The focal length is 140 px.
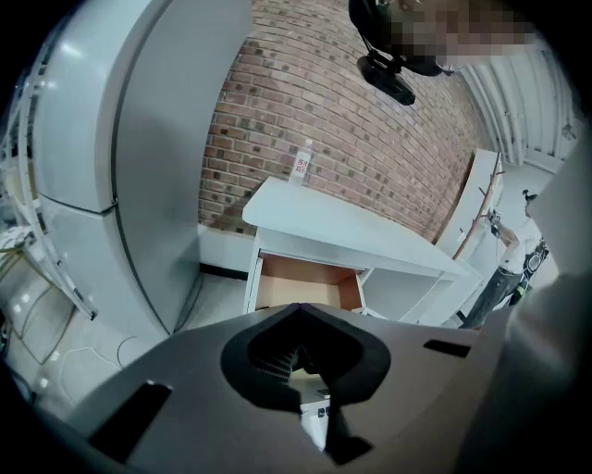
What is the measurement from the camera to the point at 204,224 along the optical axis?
2.490 feet

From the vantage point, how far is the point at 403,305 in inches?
21.63

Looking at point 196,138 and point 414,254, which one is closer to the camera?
point 414,254

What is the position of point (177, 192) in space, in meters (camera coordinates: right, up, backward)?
(-0.446, 0.160, -0.413)

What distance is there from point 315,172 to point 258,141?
1.111 feet

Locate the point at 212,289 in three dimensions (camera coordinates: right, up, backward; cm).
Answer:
(-55.1, -35.3, -79.3)

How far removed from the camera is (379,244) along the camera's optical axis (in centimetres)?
29.3

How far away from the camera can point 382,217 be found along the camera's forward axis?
925mm

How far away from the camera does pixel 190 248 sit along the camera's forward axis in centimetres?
63.9

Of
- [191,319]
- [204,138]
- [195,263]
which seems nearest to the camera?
[204,138]

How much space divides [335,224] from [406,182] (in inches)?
36.82

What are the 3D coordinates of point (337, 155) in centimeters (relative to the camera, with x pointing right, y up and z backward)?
(21.7, 43.6, -68.6)

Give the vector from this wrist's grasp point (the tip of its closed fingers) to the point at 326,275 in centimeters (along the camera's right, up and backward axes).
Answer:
(7.6, -6.2, -27.4)

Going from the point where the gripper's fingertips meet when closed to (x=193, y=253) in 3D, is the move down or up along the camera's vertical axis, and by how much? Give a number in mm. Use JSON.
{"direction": "down", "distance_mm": 53}

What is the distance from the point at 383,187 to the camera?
2.678 ft

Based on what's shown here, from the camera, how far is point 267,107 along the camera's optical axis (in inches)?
20.67

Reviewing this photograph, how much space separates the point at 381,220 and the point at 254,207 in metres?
0.742

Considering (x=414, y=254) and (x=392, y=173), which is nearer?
(x=414, y=254)

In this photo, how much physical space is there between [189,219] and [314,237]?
65.5 cm

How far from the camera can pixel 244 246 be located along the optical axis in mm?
850

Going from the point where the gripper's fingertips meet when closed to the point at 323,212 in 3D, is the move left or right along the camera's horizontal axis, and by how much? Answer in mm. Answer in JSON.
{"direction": "right", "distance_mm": 61}

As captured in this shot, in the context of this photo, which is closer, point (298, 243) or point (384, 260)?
point (298, 243)

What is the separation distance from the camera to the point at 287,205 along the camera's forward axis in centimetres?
30.4

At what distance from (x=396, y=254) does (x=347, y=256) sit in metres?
0.121

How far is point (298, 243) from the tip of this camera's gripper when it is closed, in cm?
17.2

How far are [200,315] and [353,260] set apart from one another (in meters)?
0.836

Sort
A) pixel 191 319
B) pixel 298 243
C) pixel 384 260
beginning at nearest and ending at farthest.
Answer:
pixel 298 243
pixel 384 260
pixel 191 319
